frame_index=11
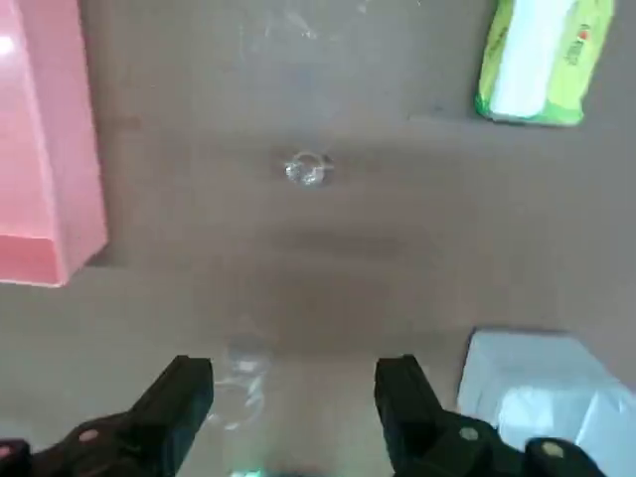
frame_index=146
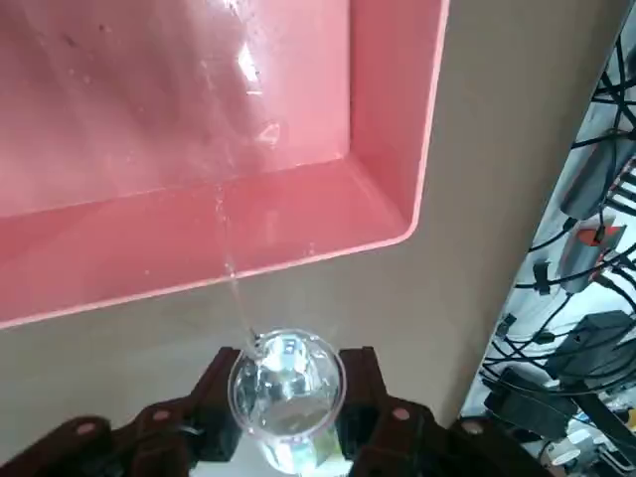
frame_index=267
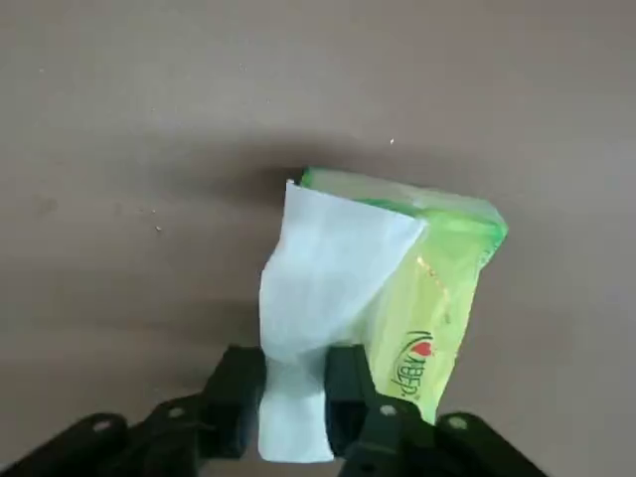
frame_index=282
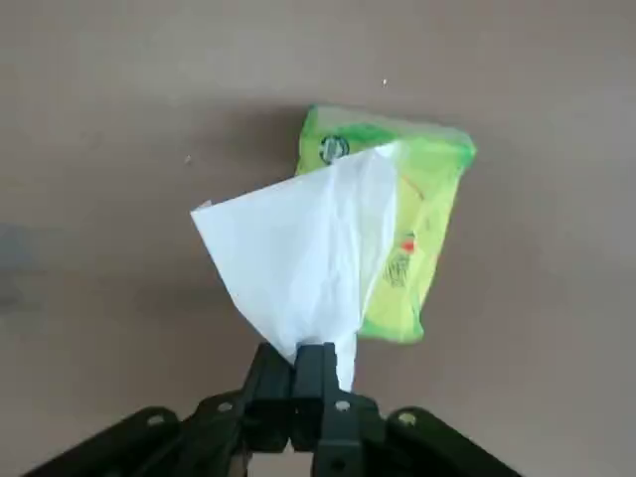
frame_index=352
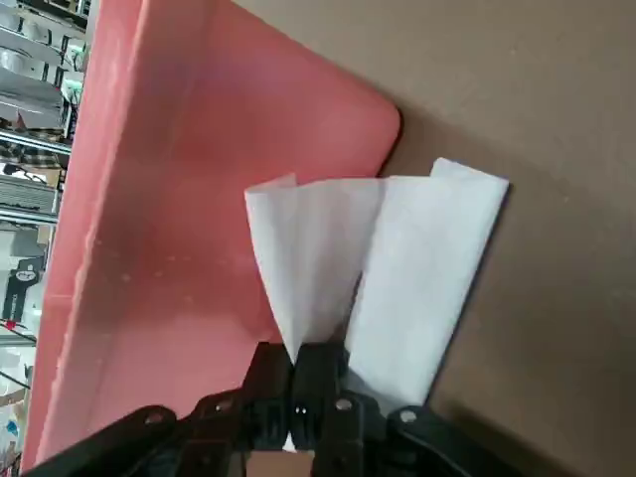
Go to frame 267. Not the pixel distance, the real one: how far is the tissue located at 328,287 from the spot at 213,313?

0.105m

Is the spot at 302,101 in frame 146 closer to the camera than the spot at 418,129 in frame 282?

no

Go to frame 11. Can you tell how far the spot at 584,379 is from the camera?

0.426m

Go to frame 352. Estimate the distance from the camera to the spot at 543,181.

0.112m

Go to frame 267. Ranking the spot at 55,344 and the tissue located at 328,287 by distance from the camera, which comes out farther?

the spot at 55,344

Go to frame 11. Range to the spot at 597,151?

0.434m

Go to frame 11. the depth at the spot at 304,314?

0.530m

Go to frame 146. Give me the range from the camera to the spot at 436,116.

0.317m

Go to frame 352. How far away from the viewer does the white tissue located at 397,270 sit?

0.147m

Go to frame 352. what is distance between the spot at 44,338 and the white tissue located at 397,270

0.345m

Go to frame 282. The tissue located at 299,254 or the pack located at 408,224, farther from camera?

the pack

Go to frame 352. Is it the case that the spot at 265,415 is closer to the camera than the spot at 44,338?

yes

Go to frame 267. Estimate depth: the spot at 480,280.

0.234m

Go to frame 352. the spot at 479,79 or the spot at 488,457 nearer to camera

the spot at 488,457

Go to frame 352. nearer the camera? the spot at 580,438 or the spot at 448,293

the spot at 580,438

